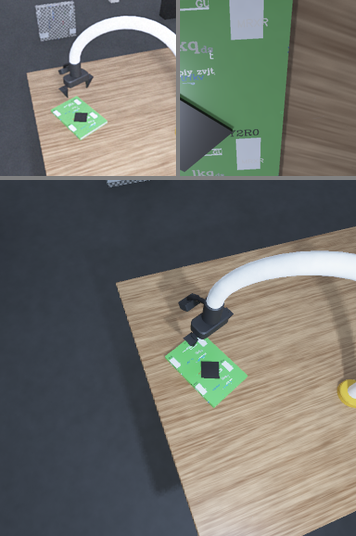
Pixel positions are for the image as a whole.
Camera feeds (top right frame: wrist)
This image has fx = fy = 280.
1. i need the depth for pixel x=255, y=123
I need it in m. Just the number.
0.206
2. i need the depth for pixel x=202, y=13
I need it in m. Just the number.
0.149
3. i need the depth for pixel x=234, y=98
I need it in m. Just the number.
0.189
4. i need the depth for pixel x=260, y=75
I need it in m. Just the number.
0.180
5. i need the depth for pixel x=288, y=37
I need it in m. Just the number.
0.167
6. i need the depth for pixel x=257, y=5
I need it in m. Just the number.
0.151
